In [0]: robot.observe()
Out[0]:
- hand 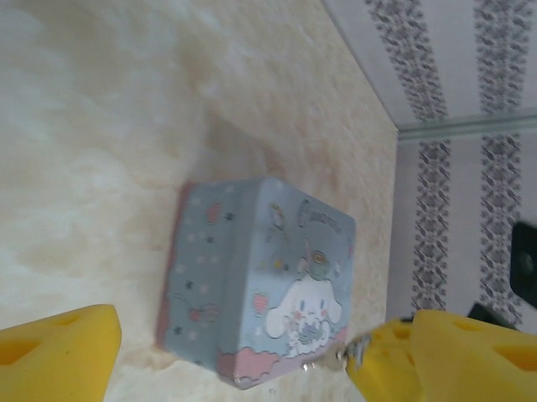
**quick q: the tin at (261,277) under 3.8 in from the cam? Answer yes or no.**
no

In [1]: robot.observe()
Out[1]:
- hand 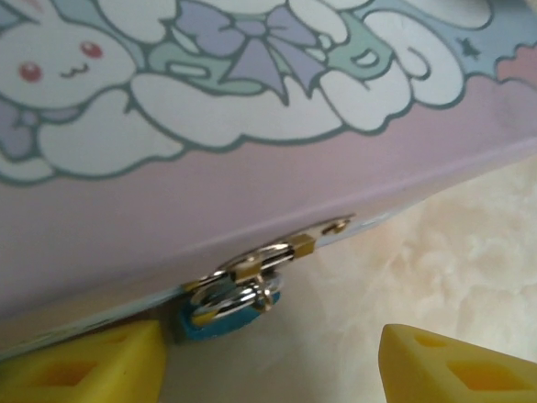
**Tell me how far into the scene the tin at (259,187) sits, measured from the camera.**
1.9 in

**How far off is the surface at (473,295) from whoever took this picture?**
5.7 in

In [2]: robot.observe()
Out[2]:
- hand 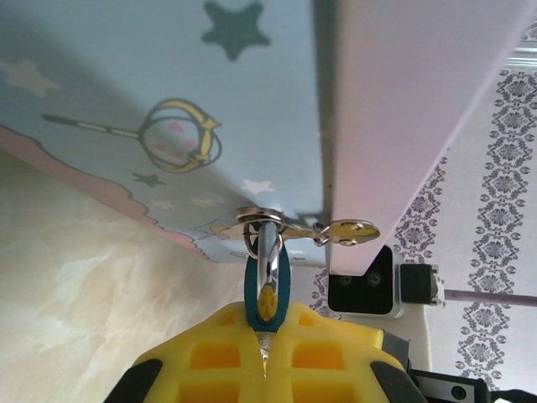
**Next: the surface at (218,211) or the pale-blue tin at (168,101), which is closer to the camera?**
the pale-blue tin at (168,101)

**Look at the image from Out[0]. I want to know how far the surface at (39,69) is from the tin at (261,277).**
6.5 in

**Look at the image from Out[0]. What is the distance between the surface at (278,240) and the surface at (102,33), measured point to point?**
6.5 in

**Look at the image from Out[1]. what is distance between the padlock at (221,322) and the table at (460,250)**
4.4 in

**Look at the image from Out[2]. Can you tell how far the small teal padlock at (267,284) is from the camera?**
3.1 in

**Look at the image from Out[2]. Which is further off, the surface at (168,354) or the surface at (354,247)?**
the surface at (354,247)

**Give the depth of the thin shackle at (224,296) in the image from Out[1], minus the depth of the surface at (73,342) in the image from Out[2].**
-1.0 in

